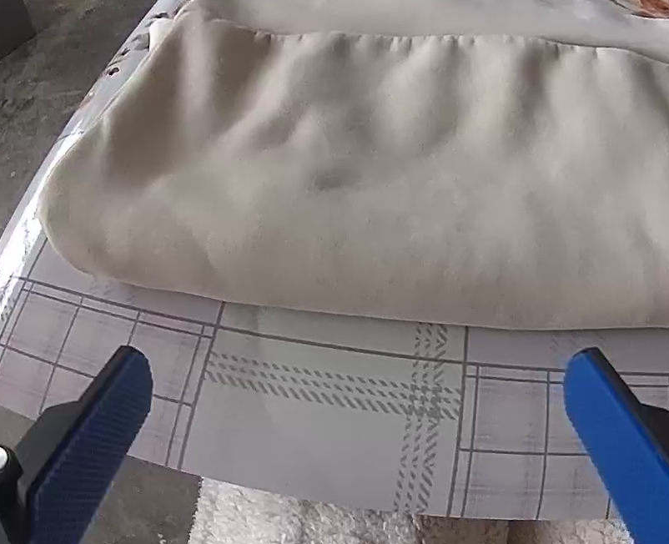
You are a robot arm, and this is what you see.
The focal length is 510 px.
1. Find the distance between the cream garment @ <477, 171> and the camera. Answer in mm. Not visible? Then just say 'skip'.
approximately 215 millimeters
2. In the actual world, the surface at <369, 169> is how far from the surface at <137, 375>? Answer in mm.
approximately 143 millimeters
